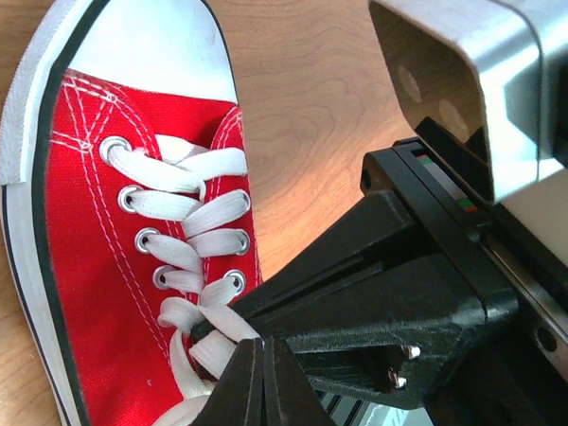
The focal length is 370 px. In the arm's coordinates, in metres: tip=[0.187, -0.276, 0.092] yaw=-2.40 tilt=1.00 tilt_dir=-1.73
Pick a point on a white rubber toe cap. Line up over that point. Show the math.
White rubber toe cap: pixel (163, 46)
Spot straight below the gripper: (146, 338)
Gap right in the image ≈ -0.008 m, ignoring height (the point only appears right of the landing spot because of the viewpoint)
Gap up in the image ≈ 0.099 m
Image right, in the arm's axes = (cos(yaw), sin(yaw)) = (cos(-2.40), sin(-2.40)) = (-0.737, -0.675)
Image up, in the arm's axes = (-sin(yaw), cos(yaw)) = (0.675, -0.737)
Move = gap right × image right + gap up × image up = -0.008 × (-0.737, -0.675) + 0.099 × (0.675, -0.737) = (0.073, -0.068) m
Target = tip + move = (0.187, -0.276) + (0.073, -0.068) = (0.260, -0.344) m
Distance to move = √(0.073² + (-0.068)²) = 0.100 m
Lined up already (within 0.02 m)? 0.100 ≥ 0.02, so no
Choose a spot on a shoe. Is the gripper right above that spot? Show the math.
Shoe: pixel (120, 177)
Spot straight below the gripper: (146, 338)
Gap right in the image ≈ -0.015 m
Gap up in the image ≈ 0.055 m
Image right, in the arm's axes = (cos(yaw), sin(yaw)) = (cos(-2.40), sin(-2.40)) = (-0.737, -0.675)
Image up, in the arm's axes = (-sin(yaw), cos(yaw)) = (0.675, -0.737)
Move = gap right × image right + gap up × image up = -0.015 × (-0.737, -0.675) + 0.055 × (0.675, -0.737) = (0.048, -0.030) m
Target = tip + move = (0.187, -0.276) + (0.048, -0.030) = (0.235, -0.306) m
Distance to move = √(0.048² + (-0.030)²) = 0.057 m
Lined up (within 0.02 m)? 0.057 ≥ 0.02, so no
